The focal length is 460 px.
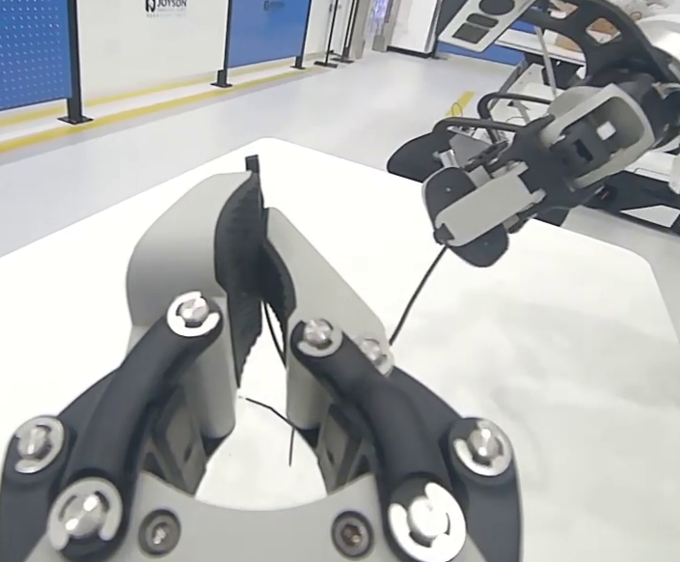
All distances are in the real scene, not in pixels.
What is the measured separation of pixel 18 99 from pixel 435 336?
2318mm

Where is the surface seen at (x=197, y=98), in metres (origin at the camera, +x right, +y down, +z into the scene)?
(-0.983, -1.282, 3.018)

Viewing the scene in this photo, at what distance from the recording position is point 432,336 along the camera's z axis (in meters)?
0.440

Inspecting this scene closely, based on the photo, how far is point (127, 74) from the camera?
249.9 centimetres

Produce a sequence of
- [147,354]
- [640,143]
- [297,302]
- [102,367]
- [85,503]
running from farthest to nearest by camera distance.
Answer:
1. [102,367]
2. [640,143]
3. [297,302]
4. [147,354]
5. [85,503]

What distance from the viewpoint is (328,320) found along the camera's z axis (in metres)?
0.098

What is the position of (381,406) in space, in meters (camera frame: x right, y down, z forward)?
(0.007, 0.021, 0.083)

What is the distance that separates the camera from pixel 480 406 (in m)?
0.386

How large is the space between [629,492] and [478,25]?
1.045 ft

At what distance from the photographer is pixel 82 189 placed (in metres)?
1.701

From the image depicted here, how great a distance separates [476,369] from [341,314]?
0.342 metres

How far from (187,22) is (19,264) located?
3017 mm

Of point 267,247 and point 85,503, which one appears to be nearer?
point 85,503

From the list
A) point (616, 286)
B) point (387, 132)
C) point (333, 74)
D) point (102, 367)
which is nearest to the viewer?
point (102, 367)

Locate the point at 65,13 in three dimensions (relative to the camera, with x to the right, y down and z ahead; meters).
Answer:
(-1.309, -1.284, 1.866)

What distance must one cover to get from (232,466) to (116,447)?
24.0 cm

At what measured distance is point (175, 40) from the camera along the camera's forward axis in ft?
8.931

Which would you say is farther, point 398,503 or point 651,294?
point 651,294

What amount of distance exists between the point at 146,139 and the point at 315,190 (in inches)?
78.36

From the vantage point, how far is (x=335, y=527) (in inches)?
2.59

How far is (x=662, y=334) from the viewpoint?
1.723 ft

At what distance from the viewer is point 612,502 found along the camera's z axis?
0.342 m

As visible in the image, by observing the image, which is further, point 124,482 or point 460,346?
point 460,346
